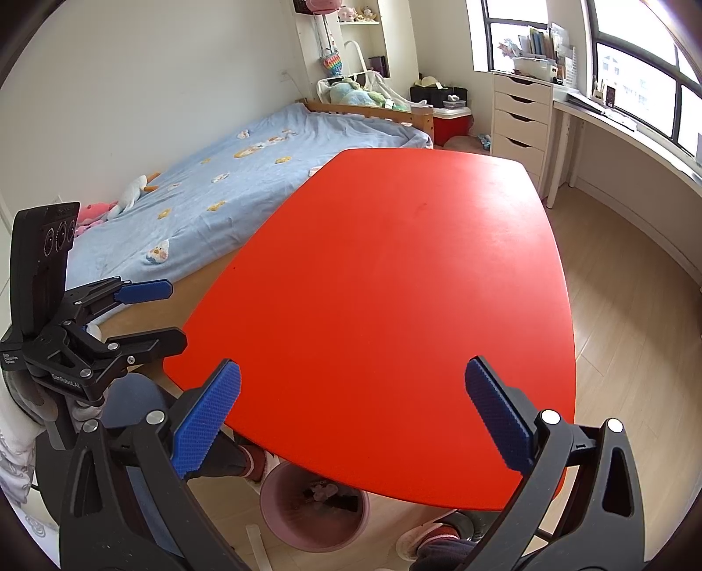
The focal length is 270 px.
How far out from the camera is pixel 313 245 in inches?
16.93

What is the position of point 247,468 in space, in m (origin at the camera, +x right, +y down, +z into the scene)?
(-0.225, 0.400, 0.458)

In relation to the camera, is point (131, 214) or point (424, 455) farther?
point (131, 214)

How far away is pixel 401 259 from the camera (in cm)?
37.5

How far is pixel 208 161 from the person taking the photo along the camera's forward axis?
123.4 cm

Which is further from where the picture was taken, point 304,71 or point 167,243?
point 304,71

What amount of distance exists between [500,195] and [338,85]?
1370 mm

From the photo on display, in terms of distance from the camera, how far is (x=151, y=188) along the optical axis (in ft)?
3.840

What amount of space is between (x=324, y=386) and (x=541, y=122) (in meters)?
1.419

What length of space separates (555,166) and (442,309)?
1.331m

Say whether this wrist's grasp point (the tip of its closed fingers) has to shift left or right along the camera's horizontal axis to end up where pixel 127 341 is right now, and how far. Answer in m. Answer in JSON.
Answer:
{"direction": "left", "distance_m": 0.135}

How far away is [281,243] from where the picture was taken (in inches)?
17.73

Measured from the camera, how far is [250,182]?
33.22 inches

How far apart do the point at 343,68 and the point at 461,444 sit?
1.968 m

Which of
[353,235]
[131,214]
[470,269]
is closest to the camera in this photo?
[470,269]

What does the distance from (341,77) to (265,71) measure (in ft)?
1.657

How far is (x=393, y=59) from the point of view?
1.483m

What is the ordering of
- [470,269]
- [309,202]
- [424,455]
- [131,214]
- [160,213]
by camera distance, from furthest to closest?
[131,214], [160,213], [309,202], [470,269], [424,455]

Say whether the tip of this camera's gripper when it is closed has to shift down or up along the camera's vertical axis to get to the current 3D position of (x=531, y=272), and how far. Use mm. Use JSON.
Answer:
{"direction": "up", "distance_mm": 53}

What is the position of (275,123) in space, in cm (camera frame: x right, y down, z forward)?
(-46.3, -99.4, 141.5)

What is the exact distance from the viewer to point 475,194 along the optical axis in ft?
1.517

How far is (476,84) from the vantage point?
4.782ft

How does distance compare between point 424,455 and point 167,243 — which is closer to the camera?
point 424,455

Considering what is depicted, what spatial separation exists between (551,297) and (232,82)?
1893mm

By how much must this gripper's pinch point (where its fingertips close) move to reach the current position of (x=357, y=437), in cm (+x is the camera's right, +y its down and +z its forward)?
(0.5, 10.5, 9.4)

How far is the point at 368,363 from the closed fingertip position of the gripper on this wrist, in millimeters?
155

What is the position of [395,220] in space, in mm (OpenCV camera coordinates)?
(74, -108, 441)
